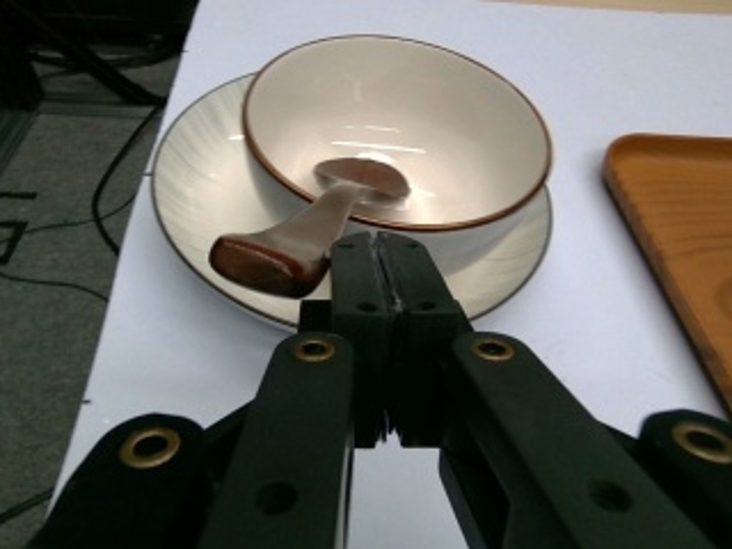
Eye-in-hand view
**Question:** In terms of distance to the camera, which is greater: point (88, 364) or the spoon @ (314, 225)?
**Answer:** Point (88, 364).

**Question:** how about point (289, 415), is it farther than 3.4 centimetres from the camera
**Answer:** Yes.

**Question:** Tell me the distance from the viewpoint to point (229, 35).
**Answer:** Approximately 34.1 centimetres.

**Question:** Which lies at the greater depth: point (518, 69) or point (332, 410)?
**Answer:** Point (518, 69).

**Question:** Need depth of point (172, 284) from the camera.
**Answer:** Approximately 20.7 centimetres.

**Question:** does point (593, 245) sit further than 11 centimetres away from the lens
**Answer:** Yes.

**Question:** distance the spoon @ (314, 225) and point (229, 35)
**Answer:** Approximately 27.8 centimetres.

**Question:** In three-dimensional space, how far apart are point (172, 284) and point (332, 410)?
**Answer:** Approximately 16.5 centimetres.

